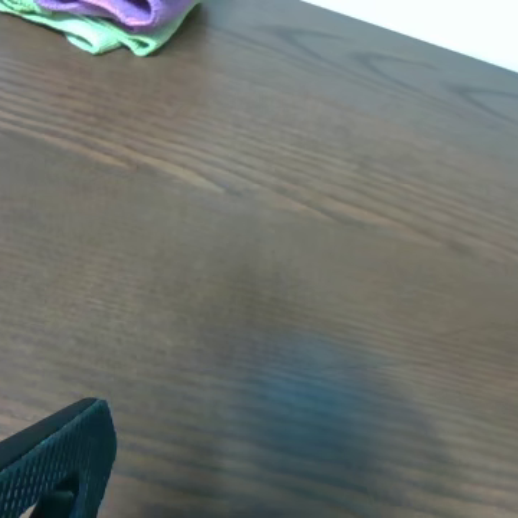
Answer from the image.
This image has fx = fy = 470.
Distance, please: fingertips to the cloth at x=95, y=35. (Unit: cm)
37.7 centimeters

